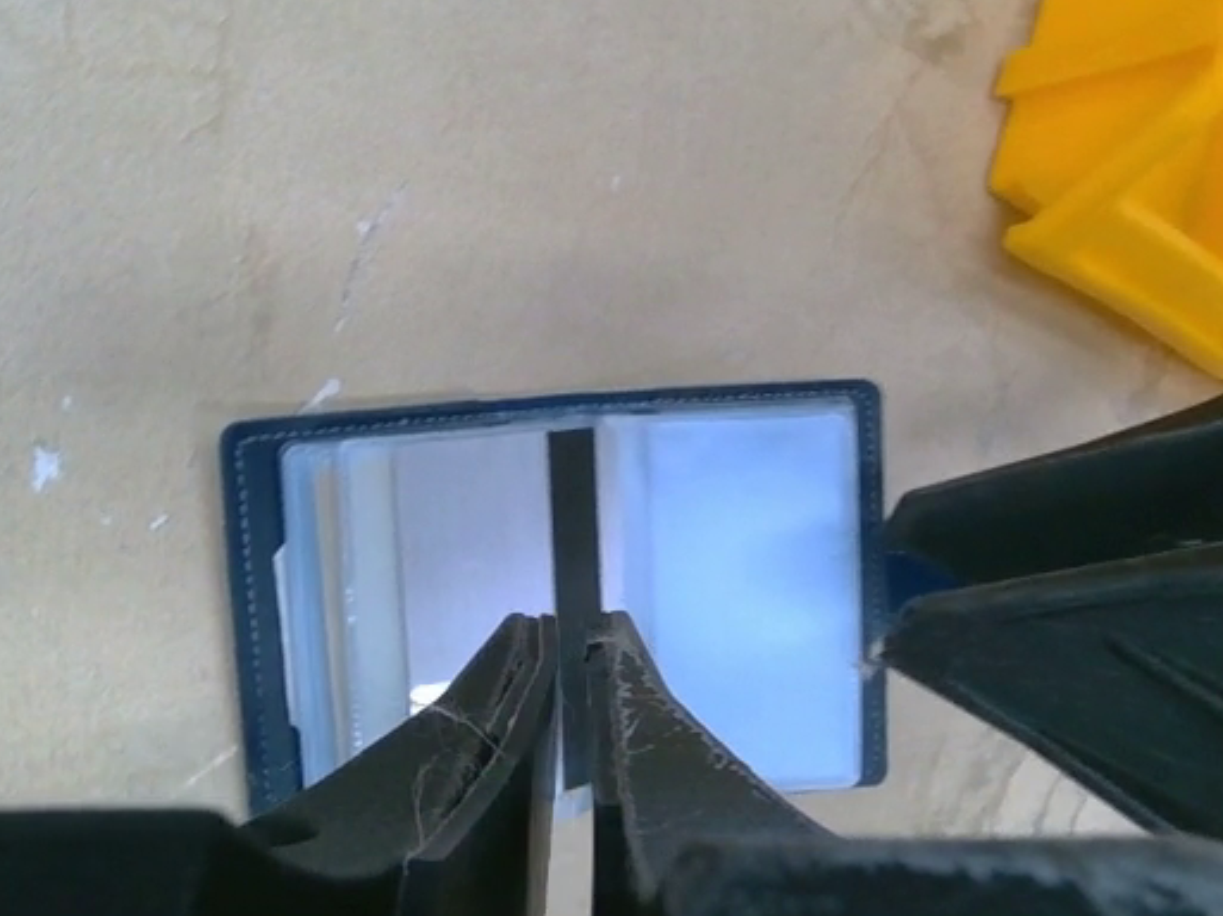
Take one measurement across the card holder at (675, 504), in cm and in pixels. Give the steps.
Actual size ≈ 14.6 cm
Edges: (233, 610), (883, 583)
Size in pixels = √((883 − 233)² + (610 − 583)²) = 651 px
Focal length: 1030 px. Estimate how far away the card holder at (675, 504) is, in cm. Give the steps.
Distance = focal length × actual size / size in pixels = 1030 × 14.6 / 651 = 23.1 cm
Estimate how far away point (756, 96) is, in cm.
26.7
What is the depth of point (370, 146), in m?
0.217
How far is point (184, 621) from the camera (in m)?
0.207
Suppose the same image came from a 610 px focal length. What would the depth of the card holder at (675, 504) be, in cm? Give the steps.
Distance = focal length × actual size / size in pixels = 610 × 14.6 / 651 = 13.7 cm
